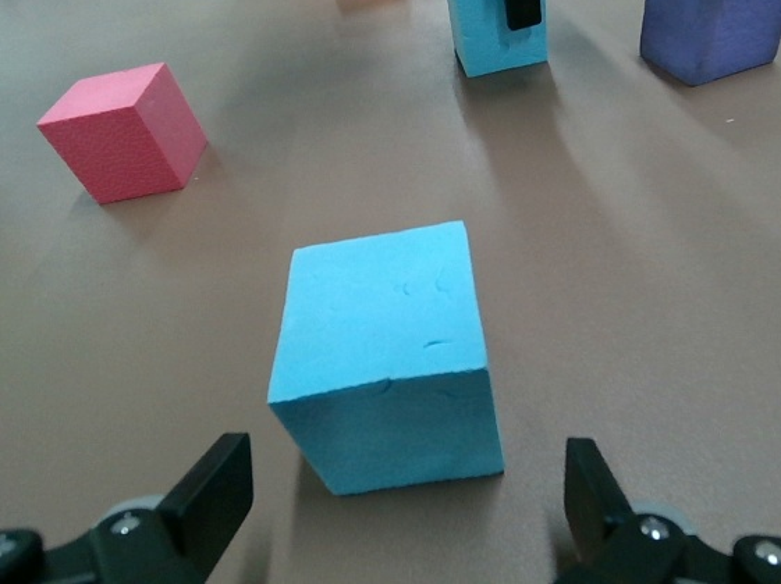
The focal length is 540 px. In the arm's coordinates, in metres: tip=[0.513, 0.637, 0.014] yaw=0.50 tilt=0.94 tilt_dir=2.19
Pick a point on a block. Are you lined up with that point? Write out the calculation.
Block: pixel (383, 356)
Where the gripper would land if lowered vertically: (413, 448)
Offset right in the image ≈ -0.001 m
Offset up in the image ≈ 0.009 m
Image right, in the arm's axes = (cos(yaw), sin(yaw)) = (cos(0.50), sin(0.50)) = (0.878, 0.479)
Image up, in the arm's axes = (-sin(yaw), cos(yaw)) = (-0.479, 0.878)
Move = offset right * image right + offset up * image up = -0.001 * (0.878, 0.479) + 0.009 * (-0.479, 0.878) = (-0.005, 0.007) m
Goal = tip + move = (0.513, 0.637) + (-0.005, 0.007) = (0.508, 0.644) m
Length of the move = sqrt((-0.005)^2 + 0.007^2) = 0.009 m
Lined up (within 0.02 m)? 0.009 < 0.02, so yes
